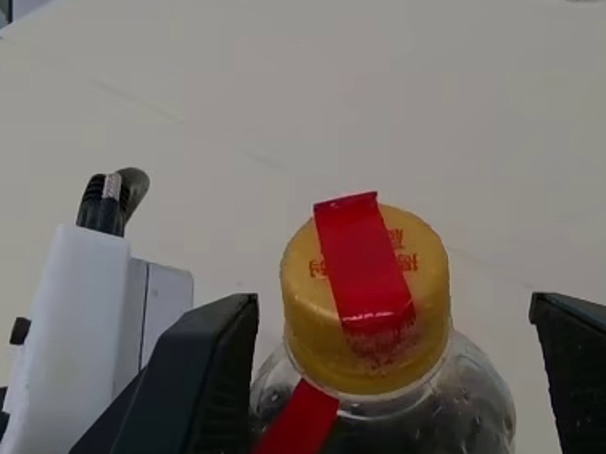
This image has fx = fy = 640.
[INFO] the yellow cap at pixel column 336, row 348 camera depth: 9.6 cm
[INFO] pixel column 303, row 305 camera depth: 9.5 cm
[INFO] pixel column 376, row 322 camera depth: 9.2 cm
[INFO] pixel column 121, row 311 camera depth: 12.7 cm
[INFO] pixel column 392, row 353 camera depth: 9.6 cm
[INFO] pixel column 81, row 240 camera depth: 13.3 cm
